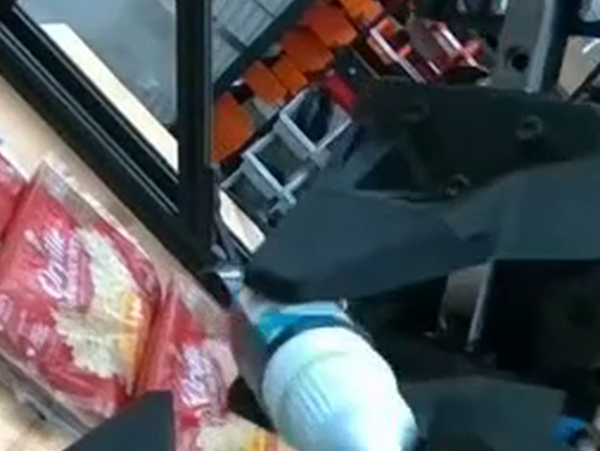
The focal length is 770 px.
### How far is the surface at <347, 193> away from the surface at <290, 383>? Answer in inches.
2.0 inches

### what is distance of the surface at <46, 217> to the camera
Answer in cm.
39.8 centimeters

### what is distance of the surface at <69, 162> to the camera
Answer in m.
0.503 meters

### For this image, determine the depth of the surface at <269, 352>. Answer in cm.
10.3 centimeters

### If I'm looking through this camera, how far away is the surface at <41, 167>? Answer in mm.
427 millimeters

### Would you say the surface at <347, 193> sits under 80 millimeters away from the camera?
No

